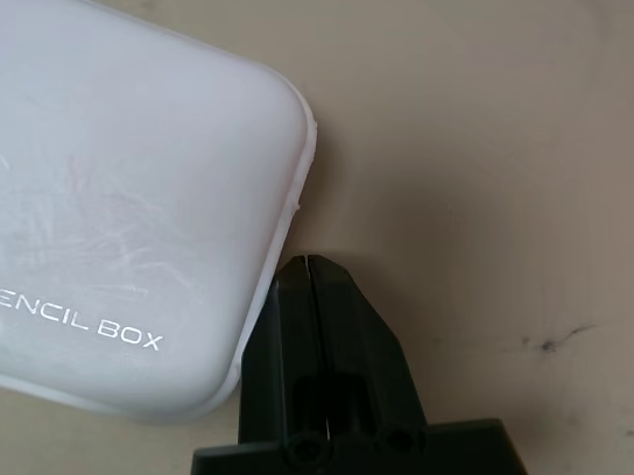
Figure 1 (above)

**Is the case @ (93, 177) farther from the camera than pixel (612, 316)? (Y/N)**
N.

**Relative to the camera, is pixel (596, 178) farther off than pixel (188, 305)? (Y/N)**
Y.

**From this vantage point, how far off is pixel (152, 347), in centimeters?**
11.6 cm.

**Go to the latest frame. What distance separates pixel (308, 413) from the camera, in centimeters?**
7.9 cm.

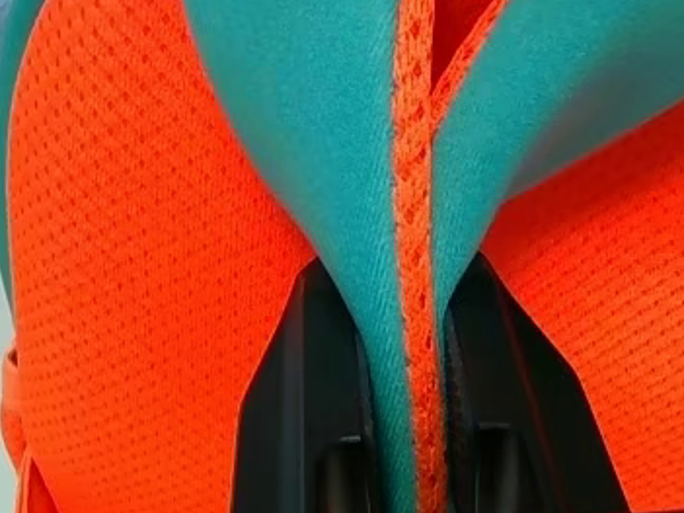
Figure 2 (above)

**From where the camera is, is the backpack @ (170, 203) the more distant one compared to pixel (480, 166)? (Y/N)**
Y.

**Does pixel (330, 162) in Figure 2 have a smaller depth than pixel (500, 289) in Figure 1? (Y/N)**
Y.

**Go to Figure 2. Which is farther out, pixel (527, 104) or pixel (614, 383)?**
Pixel (614, 383).

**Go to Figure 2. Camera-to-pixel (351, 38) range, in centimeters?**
9.7 cm.

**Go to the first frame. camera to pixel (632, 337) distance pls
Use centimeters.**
15.8 cm.

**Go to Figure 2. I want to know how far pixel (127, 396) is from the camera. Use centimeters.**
15.5 cm.

